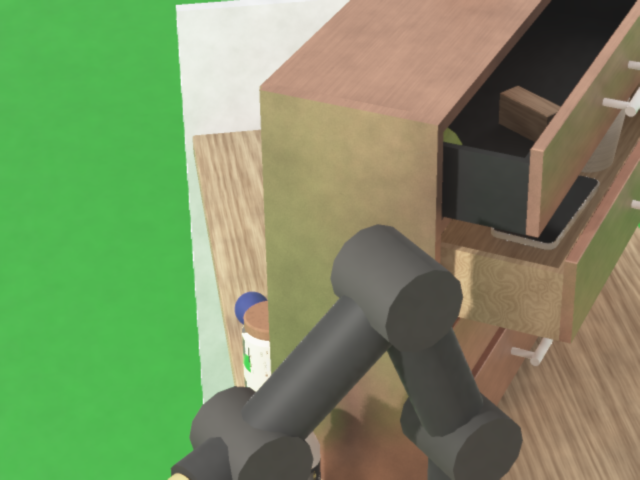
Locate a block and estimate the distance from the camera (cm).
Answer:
(525, 112), 170.3 cm

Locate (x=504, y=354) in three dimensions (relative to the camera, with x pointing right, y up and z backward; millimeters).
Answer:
(202, -126, -1864)

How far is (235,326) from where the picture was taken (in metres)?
2.046

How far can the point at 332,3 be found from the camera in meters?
2.373

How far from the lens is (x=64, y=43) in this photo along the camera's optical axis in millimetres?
4287

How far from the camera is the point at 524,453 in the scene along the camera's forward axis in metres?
1.836

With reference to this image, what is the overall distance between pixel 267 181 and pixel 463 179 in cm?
19.5

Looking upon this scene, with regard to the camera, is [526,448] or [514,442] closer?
[514,442]

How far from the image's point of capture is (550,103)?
1702mm

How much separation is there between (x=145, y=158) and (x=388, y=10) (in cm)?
210.6

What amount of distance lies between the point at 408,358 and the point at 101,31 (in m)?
2.982

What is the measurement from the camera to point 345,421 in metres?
1.750

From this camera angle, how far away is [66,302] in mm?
3309

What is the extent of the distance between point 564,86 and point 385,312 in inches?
19.23

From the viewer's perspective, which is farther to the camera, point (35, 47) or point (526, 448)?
point (35, 47)

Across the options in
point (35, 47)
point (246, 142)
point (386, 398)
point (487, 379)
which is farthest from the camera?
point (35, 47)

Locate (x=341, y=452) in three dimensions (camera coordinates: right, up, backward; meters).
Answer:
(0.022, -0.222, -1.774)

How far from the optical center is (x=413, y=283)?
1.426 m
